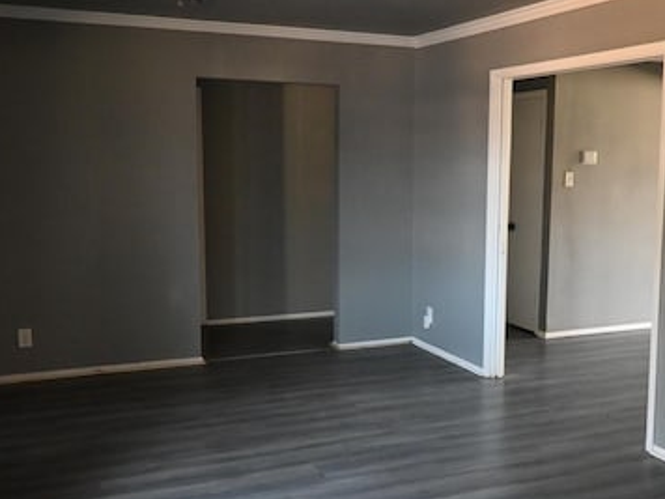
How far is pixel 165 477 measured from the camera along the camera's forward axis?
3.71 metres

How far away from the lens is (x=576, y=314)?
6.70m

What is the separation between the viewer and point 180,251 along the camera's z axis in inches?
223

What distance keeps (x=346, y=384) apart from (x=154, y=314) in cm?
151

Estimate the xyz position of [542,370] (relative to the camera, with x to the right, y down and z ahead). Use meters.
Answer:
(1.55, 0.90, 5.53)

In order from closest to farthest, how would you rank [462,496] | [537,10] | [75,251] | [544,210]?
[462,496]
[537,10]
[75,251]
[544,210]

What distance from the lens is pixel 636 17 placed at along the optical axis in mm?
3883

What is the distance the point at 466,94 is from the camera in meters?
5.47

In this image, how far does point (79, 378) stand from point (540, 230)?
3911 millimetres

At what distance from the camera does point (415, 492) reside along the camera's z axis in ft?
11.4

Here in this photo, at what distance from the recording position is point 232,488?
3.55 m

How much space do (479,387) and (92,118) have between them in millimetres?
3188

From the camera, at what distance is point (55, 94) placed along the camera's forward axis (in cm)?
529

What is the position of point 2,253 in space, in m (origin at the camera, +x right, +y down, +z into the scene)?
(-2.16, 0.03, 5.28)

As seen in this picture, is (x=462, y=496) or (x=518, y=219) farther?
(x=518, y=219)

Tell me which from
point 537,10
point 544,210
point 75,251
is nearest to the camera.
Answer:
point 537,10

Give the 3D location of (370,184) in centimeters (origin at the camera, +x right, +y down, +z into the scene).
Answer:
(31, -52, 611)

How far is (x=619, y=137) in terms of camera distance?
6.70 m

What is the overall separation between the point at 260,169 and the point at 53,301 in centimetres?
258

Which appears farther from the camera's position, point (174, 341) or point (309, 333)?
point (309, 333)

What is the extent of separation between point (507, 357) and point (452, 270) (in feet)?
2.80

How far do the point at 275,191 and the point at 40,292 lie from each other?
2.66m

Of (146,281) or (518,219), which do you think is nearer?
(146,281)
